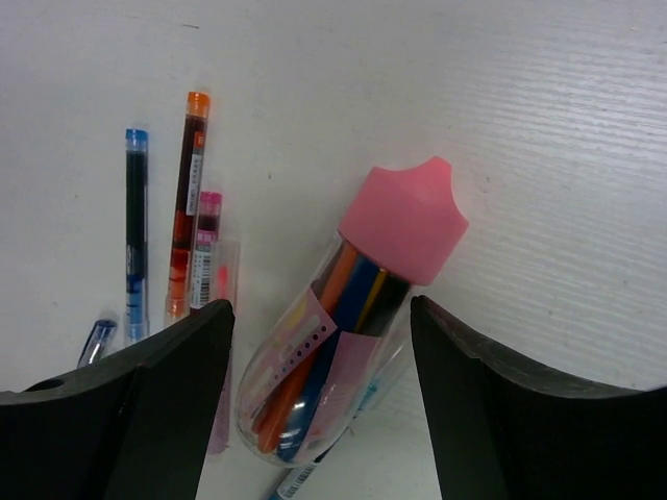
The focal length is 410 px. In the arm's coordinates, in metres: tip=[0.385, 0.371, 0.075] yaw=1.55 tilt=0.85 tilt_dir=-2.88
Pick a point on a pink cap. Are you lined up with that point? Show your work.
Pink cap: pixel (403, 221)
Spot straight below the gripper: (323, 304)
Offset right in the picture: about 0.029 m
Offset up in the picture: about 0.031 m
Picture right, in the arm's axes = (cos(yaw), sin(yaw)) = (cos(1.55), sin(1.55)) = (0.021, 1.000)
Picture up, in the arm's axes = (-sin(yaw), cos(yaw)) = (-1.000, 0.021)
Move = offset right * picture right + offset up * picture up = 0.029 * (0.021, 1.000) + 0.031 * (-1.000, 0.021) = (-0.030, 0.030) m
New position = tip + move = (0.385, 0.371) + (-0.030, 0.030) = (0.355, 0.401) m
Length of the move = sqrt((-0.030)^2 + 0.030^2) = 0.042 m
Lined up (within 0.02 m)? 0.042 >= 0.02, so no
